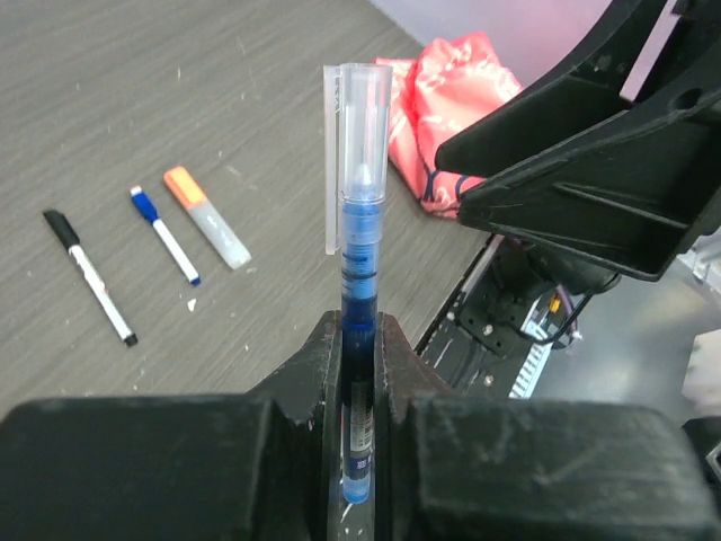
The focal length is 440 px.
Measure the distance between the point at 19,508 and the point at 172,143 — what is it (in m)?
0.483

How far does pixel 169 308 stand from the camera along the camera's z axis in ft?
1.286

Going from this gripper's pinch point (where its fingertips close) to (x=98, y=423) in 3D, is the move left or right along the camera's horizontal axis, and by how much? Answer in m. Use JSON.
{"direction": "left", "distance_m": 0.018}

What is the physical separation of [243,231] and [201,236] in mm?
42

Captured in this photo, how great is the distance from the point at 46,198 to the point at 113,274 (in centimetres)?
9.3

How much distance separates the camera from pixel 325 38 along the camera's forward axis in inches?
23.43

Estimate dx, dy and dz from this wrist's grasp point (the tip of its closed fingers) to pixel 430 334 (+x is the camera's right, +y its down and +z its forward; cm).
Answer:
(7.8, 4.9, 32.8)

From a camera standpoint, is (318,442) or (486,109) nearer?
(318,442)

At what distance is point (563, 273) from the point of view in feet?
1.383

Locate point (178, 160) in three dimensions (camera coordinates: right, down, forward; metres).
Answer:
(-0.187, -0.115, 0.451)

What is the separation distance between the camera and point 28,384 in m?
0.335

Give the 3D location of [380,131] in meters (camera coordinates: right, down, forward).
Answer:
(0.004, -0.031, 0.098)

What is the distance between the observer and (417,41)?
0.664 meters

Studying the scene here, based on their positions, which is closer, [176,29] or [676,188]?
[676,188]

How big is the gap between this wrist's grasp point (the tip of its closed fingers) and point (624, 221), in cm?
11.3

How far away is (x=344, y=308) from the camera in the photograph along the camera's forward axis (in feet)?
0.397

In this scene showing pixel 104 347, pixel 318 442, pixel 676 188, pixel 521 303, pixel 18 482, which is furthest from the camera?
pixel 521 303

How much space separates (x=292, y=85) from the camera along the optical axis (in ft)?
1.781

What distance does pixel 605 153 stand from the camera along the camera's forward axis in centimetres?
15.5

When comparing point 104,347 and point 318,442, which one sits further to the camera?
point 104,347

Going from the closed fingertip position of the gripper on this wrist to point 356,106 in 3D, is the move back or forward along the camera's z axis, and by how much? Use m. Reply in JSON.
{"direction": "back", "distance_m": 0.056}

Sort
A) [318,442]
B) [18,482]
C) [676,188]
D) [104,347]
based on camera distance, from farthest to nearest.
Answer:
[104,347] > [676,188] > [318,442] > [18,482]

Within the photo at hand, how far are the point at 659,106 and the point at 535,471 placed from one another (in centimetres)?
15.8

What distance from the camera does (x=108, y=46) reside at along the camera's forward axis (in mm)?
475

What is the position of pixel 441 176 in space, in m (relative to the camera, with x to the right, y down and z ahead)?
(0.091, -0.108, 0.498)

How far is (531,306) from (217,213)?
36.9 centimetres

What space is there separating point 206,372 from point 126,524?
1.240 feet
